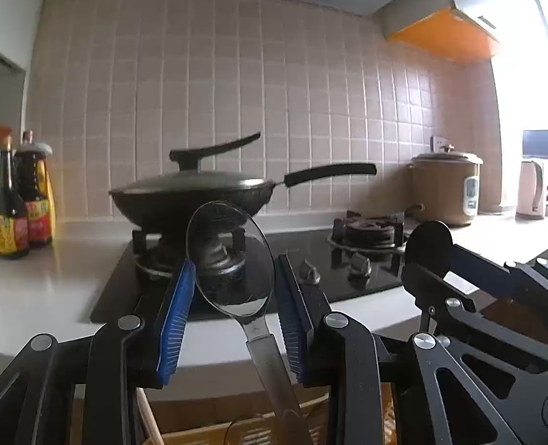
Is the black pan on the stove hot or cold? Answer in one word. Unknown
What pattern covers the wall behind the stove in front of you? a grid of tiles
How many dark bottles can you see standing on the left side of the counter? two bottles
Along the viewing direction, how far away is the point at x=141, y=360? Approximately 0.067 meters.
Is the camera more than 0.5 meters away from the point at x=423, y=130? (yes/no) Yes.
